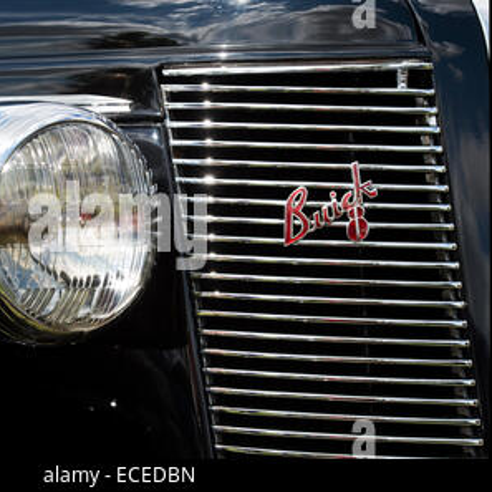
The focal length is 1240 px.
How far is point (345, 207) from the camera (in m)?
1.28
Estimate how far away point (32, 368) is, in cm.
140.0
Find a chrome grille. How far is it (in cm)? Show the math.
Location: (325, 282)
Endpoints: (275, 63), (378, 454)
Apparent span = sqrt((378 - 275)^2 + (454 - 63)^2) = 404 px
Real span ≈ 42.5 cm
Depth = focal length * real span / apparent span = 1240 * 42.5 / 404 = 130.4 cm
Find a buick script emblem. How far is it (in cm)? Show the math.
Location: (330, 211)
Endpoints: (285, 224), (376, 194)
Apparent span = sqrt((376 - 285)^2 + (224 - 194)^2) = 96 px
Real span ≈ 9.9 cm
Depth = focal length * real span / apparent span = 1240 * 9.9 / 96 = 127.9 cm
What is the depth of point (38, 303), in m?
1.22
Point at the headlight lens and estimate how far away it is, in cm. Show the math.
Location: (55, 226)
Endpoints: (27, 340), (85, 111)
Apparent span = sqrt((85 - 27)^2 + (340 - 111)^2) = 236 px
Real span ≈ 23.1 cm
Depth = focal length * real span / apparent span = 1240 * 23.1 / 236 = 121.4 cm
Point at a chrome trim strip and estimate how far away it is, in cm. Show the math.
Location: (303, 148)
Endpoints: (171, 141), (439, 151)
Apparent span = sqrt((439 - 171)^2 + (151 - 141)^2) = 268 px
Real span ≈ 28.0 cm
Depth = focal length * real span / apparent span = 1240 * 28.0 / 268 = 129.6 cm
